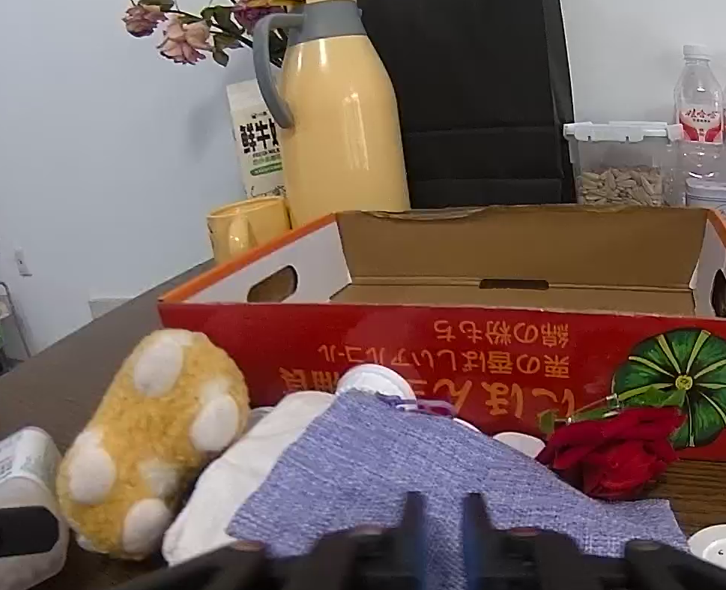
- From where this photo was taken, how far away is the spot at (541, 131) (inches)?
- 23.4 in
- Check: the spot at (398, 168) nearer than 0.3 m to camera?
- no
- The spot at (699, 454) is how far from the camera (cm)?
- 20.6 cm
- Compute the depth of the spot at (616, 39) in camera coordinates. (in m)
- 0.608 m
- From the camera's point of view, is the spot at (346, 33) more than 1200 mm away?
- no
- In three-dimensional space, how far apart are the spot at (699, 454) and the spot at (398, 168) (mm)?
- 479 mm
